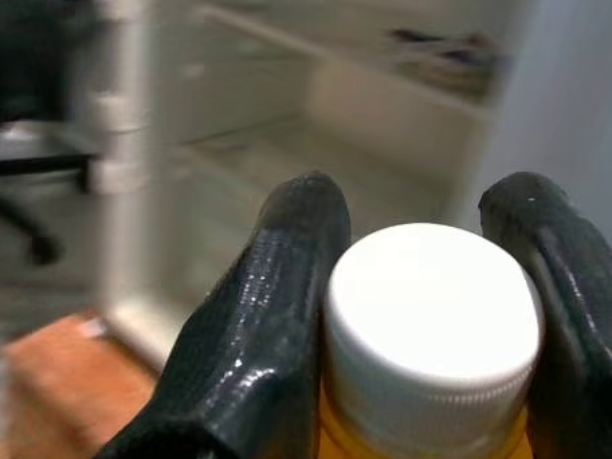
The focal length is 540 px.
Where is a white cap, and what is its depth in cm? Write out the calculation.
Location: (434, 317)
Opposite edges: (326, 346), (538, 346)
Apparent size = 538 − 326 = 212 px
Physical size ≈ 2.5 cm
Depth = focal length × physical size / apparent size = 540 × 2.5 / 212 = 6.4 cm
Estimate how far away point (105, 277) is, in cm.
68.0
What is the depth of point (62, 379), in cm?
65.1
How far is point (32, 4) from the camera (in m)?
0.91
